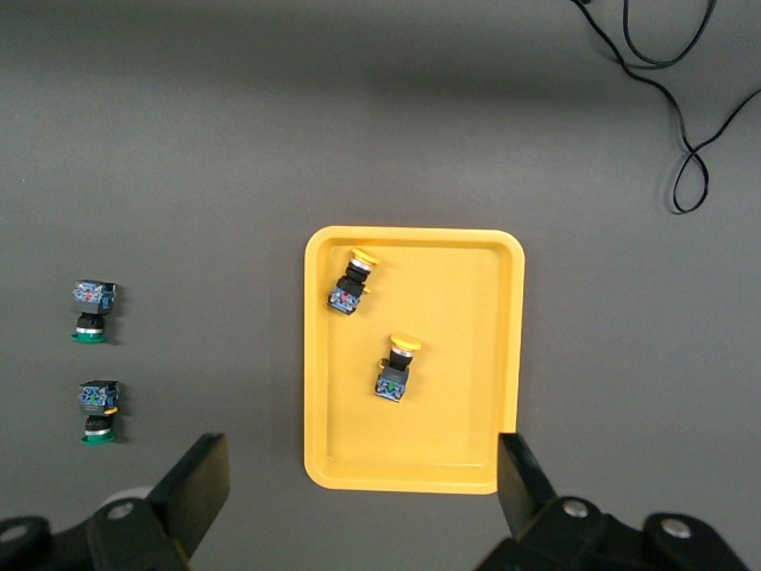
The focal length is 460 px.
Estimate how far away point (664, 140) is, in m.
0.555
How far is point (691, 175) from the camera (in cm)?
55.8
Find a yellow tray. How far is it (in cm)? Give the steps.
Location: (447, 286)
Edge pixels: (407, 490), (415, 228)
Size in the image = sqrt((415 - 407)^2 + (490 - 228)^2) = 262 px
Actual size ≈ 33.0 cm
Distance from the camera = focal length * actual size / size in the image = 460 * 33.0 / 262 = 57.9 cm
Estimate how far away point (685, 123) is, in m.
0.552
